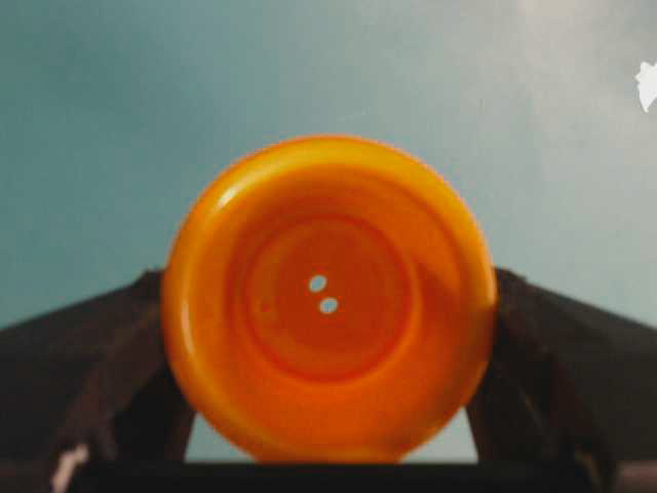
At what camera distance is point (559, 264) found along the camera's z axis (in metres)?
0.355

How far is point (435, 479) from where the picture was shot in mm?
82

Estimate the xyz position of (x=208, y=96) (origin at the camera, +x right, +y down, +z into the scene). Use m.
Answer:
(-0.057, -0.077, 0.345)

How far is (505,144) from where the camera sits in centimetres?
35.6

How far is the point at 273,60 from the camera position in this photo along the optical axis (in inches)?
13.71

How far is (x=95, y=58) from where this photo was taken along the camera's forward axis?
0.341 metres

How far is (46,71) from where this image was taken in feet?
1.113

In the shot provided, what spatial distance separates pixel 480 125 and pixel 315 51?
9.8cm

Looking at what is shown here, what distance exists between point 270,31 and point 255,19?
0.41 inches

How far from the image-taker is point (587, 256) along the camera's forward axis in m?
0.357

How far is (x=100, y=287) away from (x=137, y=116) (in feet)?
0.298

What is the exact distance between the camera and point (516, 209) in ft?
1.164

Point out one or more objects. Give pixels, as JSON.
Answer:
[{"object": "cup", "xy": [329, 298]}]

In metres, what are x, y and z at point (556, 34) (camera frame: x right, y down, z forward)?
(0.133, -0.115, 0.361)

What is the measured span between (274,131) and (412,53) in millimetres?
86
